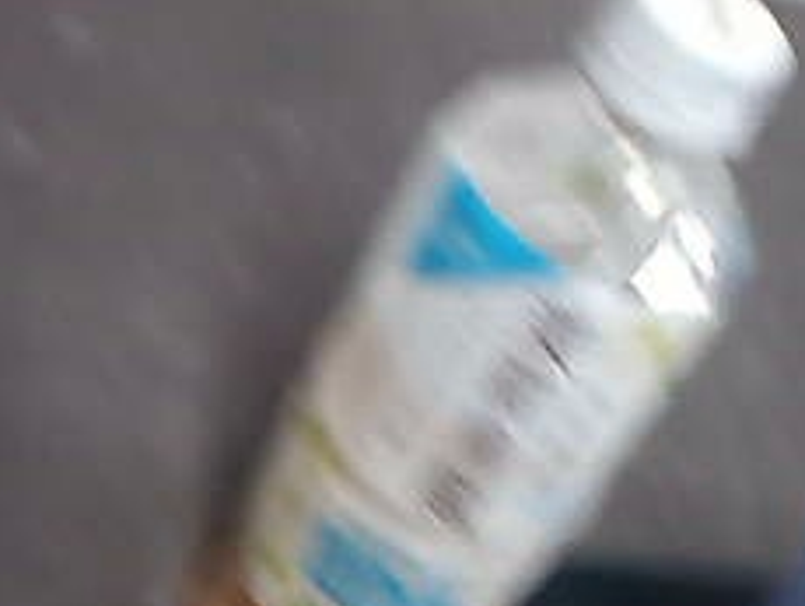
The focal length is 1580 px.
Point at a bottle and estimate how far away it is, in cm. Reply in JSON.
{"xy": [554, 264], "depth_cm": 27.3}
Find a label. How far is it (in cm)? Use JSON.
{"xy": [477, 394], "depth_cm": 28.9}
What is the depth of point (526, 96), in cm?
29.2
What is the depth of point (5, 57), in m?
0.522
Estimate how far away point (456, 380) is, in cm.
28.8
